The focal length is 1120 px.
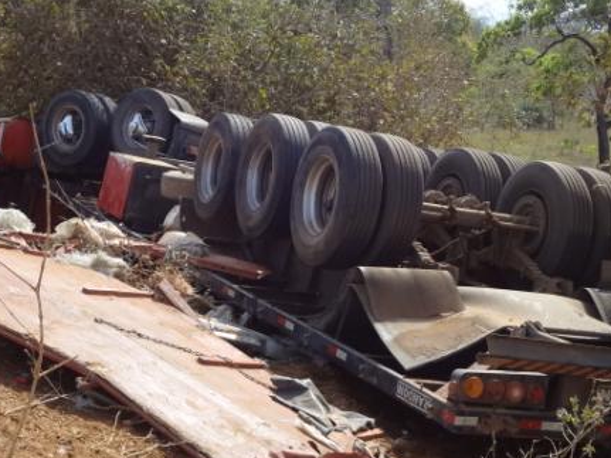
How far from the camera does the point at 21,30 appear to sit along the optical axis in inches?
596

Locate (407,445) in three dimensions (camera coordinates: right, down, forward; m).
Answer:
(0.54, 1.16, 6.02)

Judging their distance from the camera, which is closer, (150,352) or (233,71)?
(150,352)

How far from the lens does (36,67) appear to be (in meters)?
14.9

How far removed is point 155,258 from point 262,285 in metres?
1.05

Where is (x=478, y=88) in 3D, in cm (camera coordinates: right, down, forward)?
(333, -270, 2174)

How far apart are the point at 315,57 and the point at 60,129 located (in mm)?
4986

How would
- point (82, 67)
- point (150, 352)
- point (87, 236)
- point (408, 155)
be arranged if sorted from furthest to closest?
1. point (82, 67)
2. point (87, 236)
3. point (408, 155)
4. point (150, 352)

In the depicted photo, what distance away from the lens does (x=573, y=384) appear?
558 cm

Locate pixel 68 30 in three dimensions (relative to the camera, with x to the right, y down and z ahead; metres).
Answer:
(-3.13, -2.62, 14.76)

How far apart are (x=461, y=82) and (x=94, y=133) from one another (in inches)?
338

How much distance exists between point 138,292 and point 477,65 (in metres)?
17.6

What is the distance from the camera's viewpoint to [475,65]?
23511mm

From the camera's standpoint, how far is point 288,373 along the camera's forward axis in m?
6.96

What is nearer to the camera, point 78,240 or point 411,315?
point 411,315

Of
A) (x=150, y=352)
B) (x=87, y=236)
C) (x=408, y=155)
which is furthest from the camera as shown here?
(x=87, y=236)

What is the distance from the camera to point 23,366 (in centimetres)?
563

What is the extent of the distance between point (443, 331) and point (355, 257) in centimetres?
101

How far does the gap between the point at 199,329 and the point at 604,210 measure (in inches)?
110

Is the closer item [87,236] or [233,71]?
[87,236]

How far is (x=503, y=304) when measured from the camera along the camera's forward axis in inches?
255

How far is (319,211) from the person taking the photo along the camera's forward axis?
7.41 meters

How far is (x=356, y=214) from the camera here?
22.2 ft
